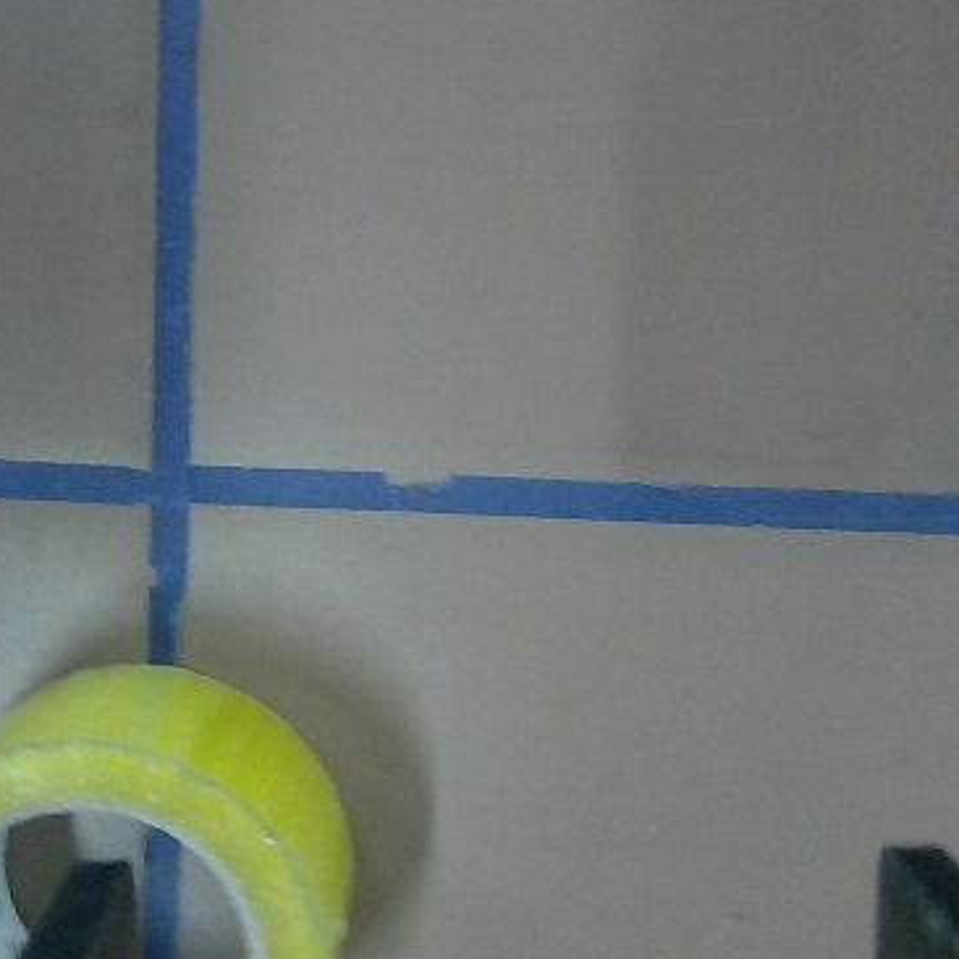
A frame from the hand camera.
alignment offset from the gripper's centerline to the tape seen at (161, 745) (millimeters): left by 69 / down by 21
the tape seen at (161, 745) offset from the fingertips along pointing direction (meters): 0.11
